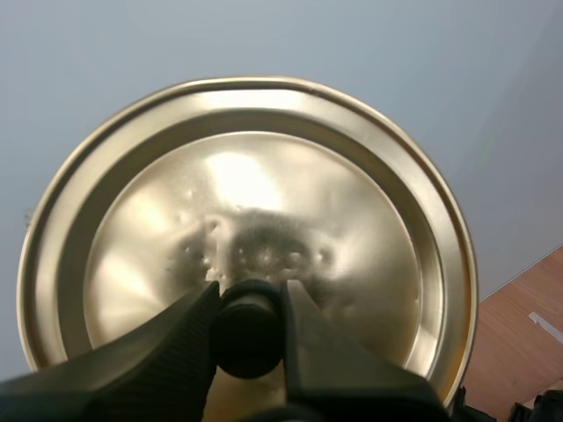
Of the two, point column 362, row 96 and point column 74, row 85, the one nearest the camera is point column 74, row 85.
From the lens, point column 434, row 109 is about 35 cm away.
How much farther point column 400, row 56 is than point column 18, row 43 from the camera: 9 cm.
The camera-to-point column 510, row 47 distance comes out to 34 cm.
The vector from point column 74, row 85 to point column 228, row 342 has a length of 23 cm.
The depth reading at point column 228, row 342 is 11 cm.
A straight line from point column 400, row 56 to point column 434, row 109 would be 7 cm long.
